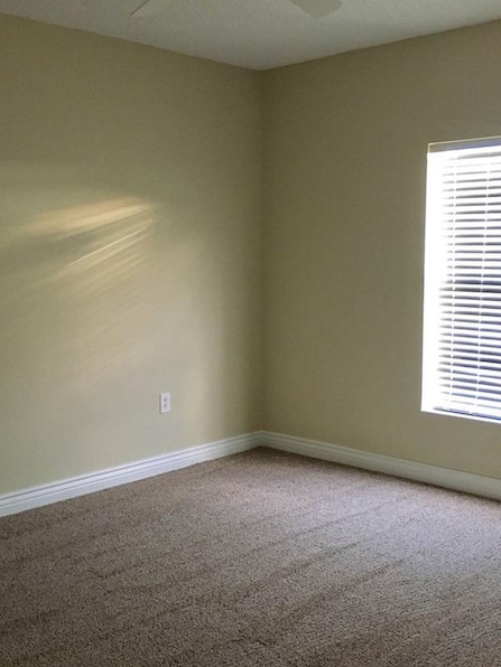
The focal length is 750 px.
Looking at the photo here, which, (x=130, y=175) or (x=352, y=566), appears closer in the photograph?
(x=352, y=566)

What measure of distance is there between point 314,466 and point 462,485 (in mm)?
915

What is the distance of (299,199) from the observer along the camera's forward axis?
15.6 ft

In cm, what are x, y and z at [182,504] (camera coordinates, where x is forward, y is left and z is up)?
(391, 36, -89)

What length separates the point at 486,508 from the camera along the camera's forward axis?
3.84 m

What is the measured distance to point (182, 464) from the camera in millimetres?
4568

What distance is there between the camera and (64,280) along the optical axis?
3.93 metres

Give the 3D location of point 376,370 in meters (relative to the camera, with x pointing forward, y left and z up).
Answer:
(4.45, -0.74, -0.22)

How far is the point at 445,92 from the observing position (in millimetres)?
4004

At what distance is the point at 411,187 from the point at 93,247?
1778mm

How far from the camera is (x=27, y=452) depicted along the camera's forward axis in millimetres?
3839

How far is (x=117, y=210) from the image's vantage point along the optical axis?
4.15 m

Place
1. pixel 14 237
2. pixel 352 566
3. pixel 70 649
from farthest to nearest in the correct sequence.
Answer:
1. pixel 14 237
2. pixel 352 566
3. pixel 70 649

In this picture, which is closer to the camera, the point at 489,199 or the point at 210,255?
the point at 489,199

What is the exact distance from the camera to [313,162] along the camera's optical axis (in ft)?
15.3

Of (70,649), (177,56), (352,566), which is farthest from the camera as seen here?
(177,56)

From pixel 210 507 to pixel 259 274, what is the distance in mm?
1745

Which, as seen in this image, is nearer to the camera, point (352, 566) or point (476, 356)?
point (352, 566)

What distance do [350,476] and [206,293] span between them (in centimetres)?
141

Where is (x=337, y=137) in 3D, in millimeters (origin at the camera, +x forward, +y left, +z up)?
(4508, -521, 1172)

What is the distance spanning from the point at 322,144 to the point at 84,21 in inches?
61.6

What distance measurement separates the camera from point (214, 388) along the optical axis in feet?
15.7

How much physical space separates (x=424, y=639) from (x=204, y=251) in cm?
274
